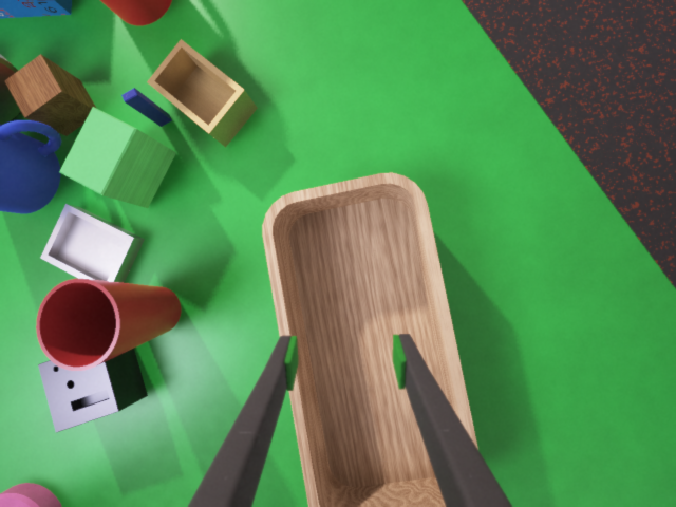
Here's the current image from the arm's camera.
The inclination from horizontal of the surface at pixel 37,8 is 90°.
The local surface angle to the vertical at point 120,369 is 0°.
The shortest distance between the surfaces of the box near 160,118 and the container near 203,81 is 11 millimetres.
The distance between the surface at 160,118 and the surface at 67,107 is 93 millimetres.
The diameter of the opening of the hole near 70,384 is 8 millimetres.
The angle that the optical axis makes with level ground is 83°.
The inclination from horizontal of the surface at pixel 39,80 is 0°.
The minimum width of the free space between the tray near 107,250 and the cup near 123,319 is 22 millimetres.
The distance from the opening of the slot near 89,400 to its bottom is 11 millimetres.
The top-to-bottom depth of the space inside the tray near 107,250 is 10 millimetres.
